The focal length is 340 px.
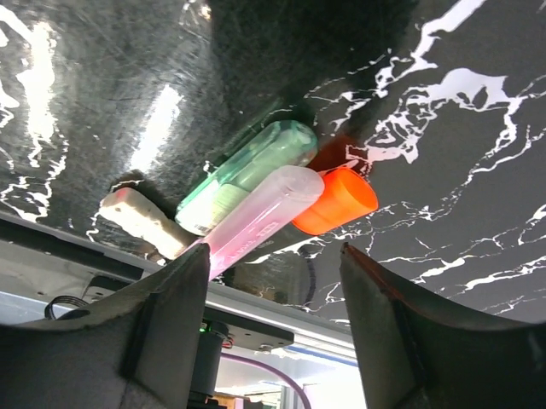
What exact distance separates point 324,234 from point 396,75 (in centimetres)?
9.9

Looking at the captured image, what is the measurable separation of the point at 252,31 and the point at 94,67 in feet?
0.19

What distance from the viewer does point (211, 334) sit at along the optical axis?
0.30m

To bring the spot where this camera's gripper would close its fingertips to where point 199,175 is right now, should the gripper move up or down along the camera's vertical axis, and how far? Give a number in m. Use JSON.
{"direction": "up", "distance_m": 0.034}

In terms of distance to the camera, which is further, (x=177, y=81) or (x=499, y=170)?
(x=499, y=170)

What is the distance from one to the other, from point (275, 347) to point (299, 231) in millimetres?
227

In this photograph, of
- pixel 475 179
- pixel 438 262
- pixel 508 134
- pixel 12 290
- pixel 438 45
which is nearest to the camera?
pixel 438 45

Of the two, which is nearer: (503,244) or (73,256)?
(503,244)

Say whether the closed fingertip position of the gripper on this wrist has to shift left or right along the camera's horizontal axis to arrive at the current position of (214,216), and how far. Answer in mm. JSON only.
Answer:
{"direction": "left", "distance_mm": 27}

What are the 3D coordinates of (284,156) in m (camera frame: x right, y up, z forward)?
(0.003, 0.019, 0.122)

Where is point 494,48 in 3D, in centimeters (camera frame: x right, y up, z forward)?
(6.3, 4.6, 9.6)

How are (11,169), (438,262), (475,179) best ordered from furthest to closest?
(438,262), (11,169), (475,179)

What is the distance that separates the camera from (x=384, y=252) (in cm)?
19.6

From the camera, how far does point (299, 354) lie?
400 mm

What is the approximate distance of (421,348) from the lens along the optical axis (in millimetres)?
66

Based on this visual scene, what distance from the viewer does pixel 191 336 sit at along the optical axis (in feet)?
0.39

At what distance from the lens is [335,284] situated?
0.24 metres

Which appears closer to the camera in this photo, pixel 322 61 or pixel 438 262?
pixel 322 61

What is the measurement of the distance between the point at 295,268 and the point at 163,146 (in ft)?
0.40

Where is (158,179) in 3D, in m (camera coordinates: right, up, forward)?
(-0.057, 0.014, 0.160)

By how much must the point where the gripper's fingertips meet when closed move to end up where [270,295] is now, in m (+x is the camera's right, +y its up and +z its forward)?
(-0.003, -0.050, 0.118)

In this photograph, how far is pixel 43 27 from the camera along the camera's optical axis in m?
0.10

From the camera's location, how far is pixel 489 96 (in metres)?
0.11

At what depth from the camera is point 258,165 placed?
0.13 metres

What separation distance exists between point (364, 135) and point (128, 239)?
0.16 metres

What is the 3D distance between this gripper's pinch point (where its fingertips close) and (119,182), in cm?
8.4

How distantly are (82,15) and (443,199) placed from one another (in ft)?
0.51
